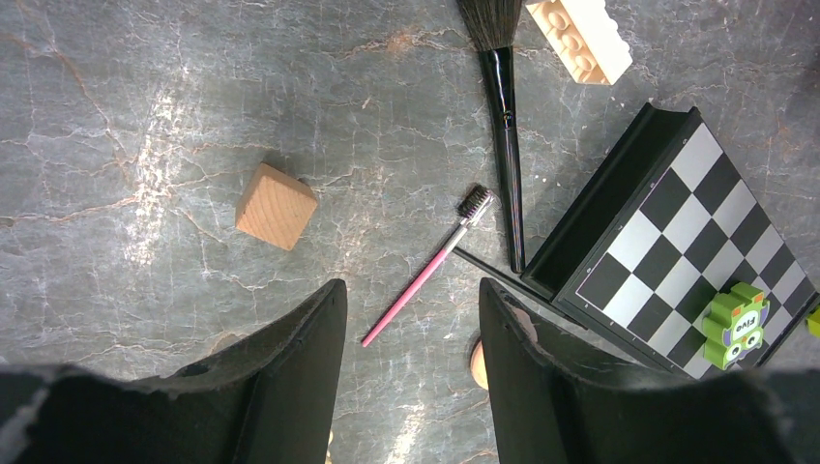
Q1. How wide should I open the fingers to get around the wooden cube seen at (278, 202)?
A) 0.06 m
B) 0.02 m
C) 0.12 m
D) 0.03 m
A1. D

Q2. How far is the green toy block seen at (733, 323) from the black long-handled brush seen at (490, 39)?
A) 0.60 m
B) 0.31 m
C) 0.16 m
A2. B

Q3. Which is closer to where the photo was taken from, the green toy block seen at (733, 323) or the black long-handled brush seen at (490, 39)?
A) the black long-handled brush
B) the green toy block
A3. A

